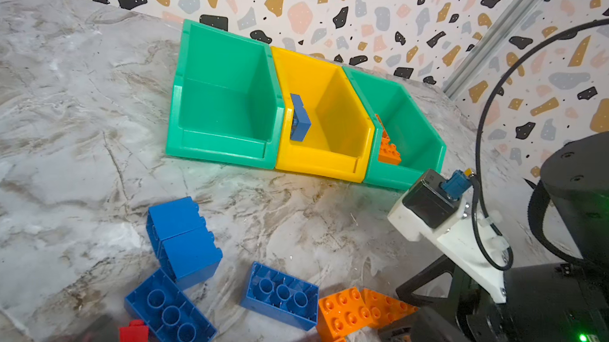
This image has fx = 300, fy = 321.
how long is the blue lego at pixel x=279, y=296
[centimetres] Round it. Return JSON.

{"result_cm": 6}

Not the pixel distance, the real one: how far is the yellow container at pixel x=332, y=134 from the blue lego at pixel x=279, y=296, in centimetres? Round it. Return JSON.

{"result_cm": 25}

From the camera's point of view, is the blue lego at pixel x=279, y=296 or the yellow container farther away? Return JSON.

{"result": "yellow container"}

